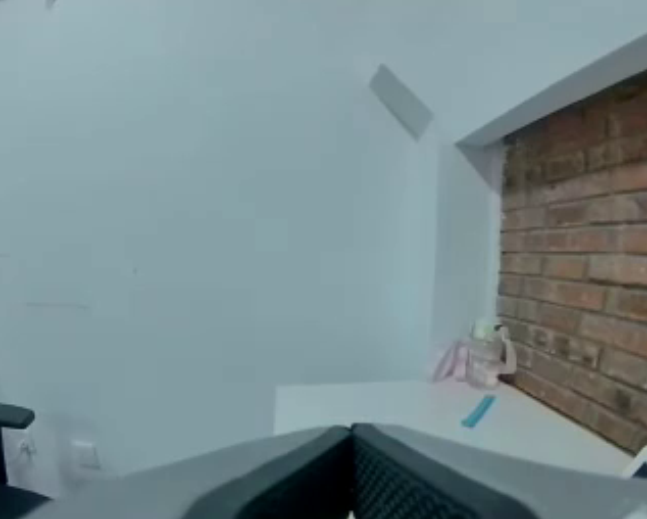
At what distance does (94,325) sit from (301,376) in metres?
0.662

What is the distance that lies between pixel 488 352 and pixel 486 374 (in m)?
0.059

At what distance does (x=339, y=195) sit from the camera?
908mm

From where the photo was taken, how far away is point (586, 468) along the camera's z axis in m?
0.332

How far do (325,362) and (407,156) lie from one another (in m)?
0.693

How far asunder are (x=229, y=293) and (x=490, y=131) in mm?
834

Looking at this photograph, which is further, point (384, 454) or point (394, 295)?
point (394, 295)

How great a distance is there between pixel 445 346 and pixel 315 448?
2.639 ft

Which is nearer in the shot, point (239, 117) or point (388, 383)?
point (388, 383)

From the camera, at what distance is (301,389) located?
0.710 meters

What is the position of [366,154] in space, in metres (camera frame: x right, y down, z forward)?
(0.128, -0.325, 0.918)

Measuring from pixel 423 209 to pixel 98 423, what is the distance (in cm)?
125.3

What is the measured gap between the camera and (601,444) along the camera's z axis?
0.380 metres

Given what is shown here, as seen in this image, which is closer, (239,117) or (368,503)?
(368,503)

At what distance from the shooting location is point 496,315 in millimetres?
791

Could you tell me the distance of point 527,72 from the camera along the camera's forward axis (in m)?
0.493

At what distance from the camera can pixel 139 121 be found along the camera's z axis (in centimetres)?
83.9

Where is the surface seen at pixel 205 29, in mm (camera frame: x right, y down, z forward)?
(-389, -736, 848)

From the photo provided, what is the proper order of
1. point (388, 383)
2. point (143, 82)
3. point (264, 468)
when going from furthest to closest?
point (143, 82) > point (388, 383) > point (264, 468)

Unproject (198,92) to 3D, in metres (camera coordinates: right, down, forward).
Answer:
(-0.381, -0.504, 0.856)

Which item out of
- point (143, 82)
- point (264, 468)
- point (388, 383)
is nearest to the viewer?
point (264, 468)

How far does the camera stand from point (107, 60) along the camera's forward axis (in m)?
0.814

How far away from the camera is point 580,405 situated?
1.529 feet
